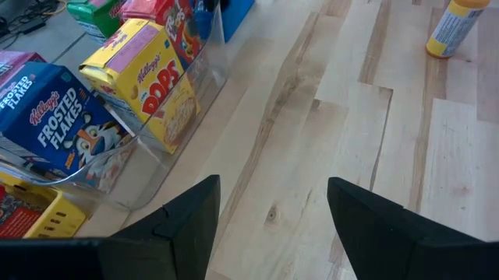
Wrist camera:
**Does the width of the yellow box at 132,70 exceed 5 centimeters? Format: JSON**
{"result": true}

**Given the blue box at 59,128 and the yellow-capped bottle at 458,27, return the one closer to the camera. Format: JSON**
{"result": "blue box"}

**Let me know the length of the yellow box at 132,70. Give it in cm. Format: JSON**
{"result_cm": 12.1}

